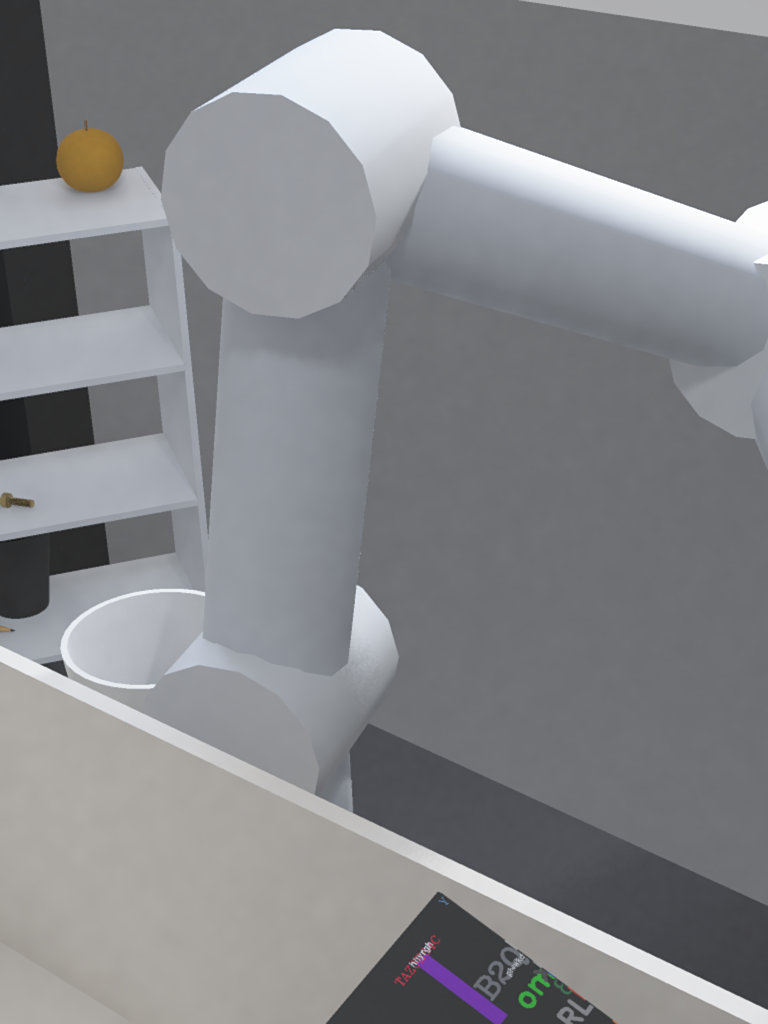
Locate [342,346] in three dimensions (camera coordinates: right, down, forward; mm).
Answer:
(-15, -61, 690)

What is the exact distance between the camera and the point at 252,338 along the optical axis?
69.1 centimetres

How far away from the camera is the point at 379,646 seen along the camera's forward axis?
31.96 inches

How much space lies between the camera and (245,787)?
694 mm

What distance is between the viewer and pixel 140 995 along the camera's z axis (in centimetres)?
80.5

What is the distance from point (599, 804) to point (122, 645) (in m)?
1.311

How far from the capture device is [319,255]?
0.648 m

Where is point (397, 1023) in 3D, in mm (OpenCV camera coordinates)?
(3, 126, 462)

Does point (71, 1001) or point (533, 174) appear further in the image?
point (71, 1001)

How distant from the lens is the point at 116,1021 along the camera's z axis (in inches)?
32.28

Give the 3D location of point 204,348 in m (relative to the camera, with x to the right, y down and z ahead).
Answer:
(-0.326, -0.297, 3.400)

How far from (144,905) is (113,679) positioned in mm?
182

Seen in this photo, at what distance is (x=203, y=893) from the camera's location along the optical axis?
741mm

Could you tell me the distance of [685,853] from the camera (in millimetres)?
2074

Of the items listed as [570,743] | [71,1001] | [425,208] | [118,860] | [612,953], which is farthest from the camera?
[570,743]

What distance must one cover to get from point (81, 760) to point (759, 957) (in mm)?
320

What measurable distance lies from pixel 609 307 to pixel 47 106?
1.597 m

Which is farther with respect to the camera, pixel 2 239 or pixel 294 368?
pixel 2 239

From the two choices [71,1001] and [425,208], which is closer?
[425,208]

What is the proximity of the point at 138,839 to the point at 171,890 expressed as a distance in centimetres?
2.4

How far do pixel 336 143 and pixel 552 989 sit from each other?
0.294 meters

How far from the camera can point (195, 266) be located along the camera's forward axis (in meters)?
0.669

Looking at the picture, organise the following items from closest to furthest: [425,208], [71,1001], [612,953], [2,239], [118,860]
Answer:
1. [612,953]
2. [425,208]
3. [118,860]
4. [71,1001]
5. [2,239]
